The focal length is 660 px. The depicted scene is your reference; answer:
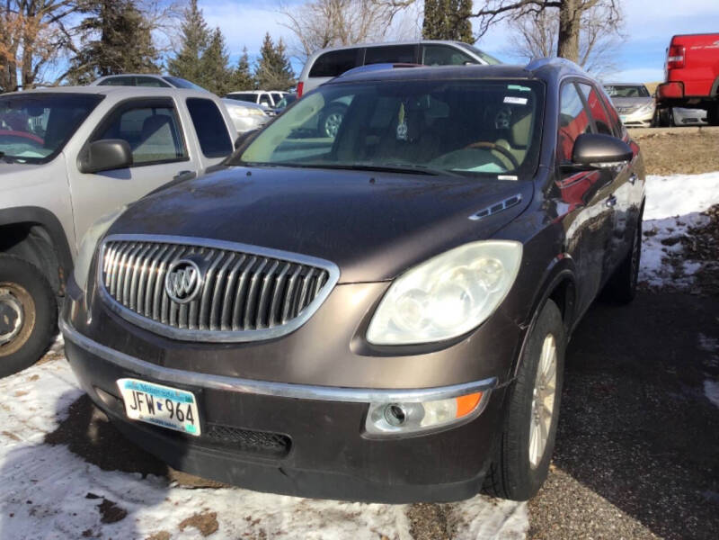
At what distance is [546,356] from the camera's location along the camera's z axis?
2.65 m

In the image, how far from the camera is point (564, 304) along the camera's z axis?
2889 millimetres

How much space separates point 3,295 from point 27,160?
38.2 inches

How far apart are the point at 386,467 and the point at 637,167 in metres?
3.73

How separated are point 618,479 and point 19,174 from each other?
3.65 meters

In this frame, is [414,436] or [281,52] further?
[281,52]

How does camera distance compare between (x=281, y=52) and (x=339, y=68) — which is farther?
(x=281, y=52)

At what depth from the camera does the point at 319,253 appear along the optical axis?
7.23ft

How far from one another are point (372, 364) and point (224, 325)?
53 centimetres

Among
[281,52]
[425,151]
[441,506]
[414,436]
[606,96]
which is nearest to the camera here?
[414,436]

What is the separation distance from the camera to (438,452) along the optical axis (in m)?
2.10

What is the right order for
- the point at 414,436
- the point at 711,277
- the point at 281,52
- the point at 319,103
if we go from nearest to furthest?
the point at 414,436 < the point at 319,103 < the point at 711,277 < the point at 281,52

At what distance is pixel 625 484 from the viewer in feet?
9.19

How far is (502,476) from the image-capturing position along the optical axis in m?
2.39

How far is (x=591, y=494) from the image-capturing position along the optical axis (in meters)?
2.73

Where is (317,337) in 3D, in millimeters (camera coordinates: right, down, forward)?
(-132, 211, 2078)

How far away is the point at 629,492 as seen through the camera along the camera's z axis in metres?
2.74

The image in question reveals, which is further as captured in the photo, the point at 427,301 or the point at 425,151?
the point at 425,151

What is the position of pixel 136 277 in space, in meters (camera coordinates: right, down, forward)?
(-0.83, 0.03, 2.47)

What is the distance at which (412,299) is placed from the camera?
214 cm

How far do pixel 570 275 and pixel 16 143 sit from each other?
3.73 m

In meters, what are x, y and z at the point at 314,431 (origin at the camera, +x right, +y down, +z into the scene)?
(-0.14, 0.51, 2.08)

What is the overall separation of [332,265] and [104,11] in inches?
1157
